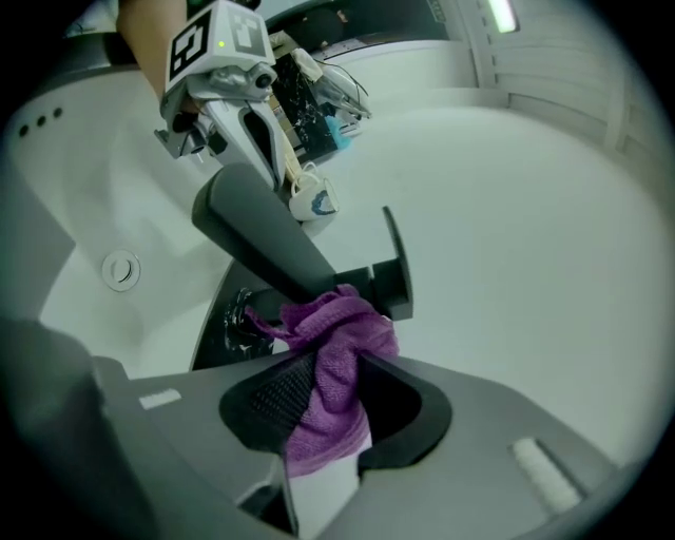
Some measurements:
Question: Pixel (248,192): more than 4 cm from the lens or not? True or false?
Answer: true

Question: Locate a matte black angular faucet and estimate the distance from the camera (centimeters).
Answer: (258,248), 6 cm

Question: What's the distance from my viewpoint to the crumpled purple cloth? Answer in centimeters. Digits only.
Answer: 8

